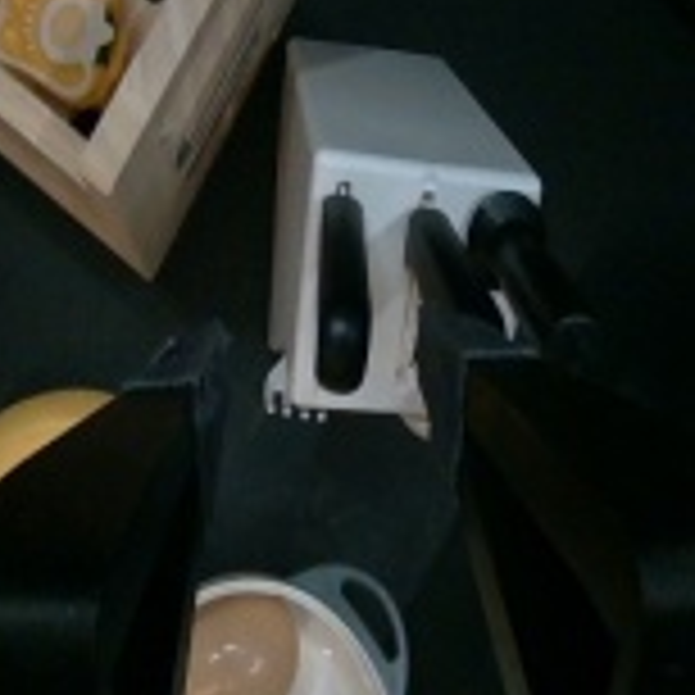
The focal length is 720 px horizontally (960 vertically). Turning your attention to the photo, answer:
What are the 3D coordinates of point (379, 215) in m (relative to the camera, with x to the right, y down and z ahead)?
(0.009, -0.028, 0.202)

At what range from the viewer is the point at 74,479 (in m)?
0.09

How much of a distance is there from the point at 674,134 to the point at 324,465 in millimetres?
212

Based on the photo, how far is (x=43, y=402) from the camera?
0.28 m

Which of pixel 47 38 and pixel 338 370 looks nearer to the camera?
pixel 338 370

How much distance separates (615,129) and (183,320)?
0.722ft

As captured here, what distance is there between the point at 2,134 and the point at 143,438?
0.22 metres

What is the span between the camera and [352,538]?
32.4 centimetres

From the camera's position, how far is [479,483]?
0.13 m

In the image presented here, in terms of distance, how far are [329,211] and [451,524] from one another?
0.562 feet

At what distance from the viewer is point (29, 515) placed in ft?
0.26

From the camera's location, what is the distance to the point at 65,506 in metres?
0.08

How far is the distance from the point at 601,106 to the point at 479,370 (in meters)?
0.27

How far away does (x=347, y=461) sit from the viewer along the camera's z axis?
0.33 m

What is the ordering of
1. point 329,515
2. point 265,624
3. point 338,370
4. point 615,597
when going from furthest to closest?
point 329,515 > point 265,624 > point 338,370 > point 615,597

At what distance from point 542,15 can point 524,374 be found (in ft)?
0.92

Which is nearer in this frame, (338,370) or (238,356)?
(338,370)

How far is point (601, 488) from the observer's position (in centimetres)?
8.5

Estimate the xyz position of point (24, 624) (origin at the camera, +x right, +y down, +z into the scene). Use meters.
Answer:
(-0.032, 0.021, 0.070)

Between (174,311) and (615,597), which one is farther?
(174,311)

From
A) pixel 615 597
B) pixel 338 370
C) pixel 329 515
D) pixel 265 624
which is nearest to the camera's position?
pixel 615 597

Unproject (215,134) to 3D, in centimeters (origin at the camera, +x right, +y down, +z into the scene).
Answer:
(-5.6, -6.8, 29.6)

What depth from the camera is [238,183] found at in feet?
1.06
